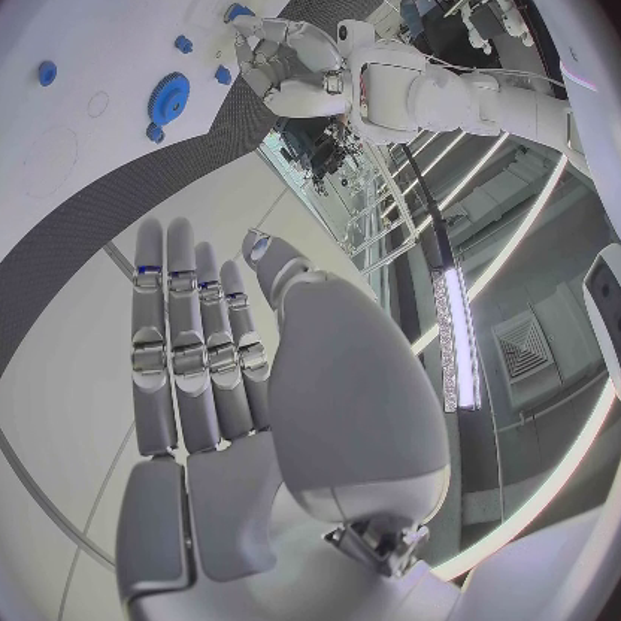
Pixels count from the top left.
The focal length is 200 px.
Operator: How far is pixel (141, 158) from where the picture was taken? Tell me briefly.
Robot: About 209 millimetres from the camera.
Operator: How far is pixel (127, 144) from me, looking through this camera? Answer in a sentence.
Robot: I'd say 159 millimetres.
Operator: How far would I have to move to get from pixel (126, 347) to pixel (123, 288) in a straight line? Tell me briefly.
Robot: About 274 millimetres apart.
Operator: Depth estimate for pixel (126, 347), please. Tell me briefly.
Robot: 844 millimetres from the camera.
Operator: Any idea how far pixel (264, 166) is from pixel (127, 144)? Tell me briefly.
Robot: roughly 1333 millimetres
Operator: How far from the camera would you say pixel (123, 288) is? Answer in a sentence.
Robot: I'd estimate 846 millimetres.
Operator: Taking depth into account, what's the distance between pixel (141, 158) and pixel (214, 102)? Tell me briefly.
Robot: About 153 millimetres apart.
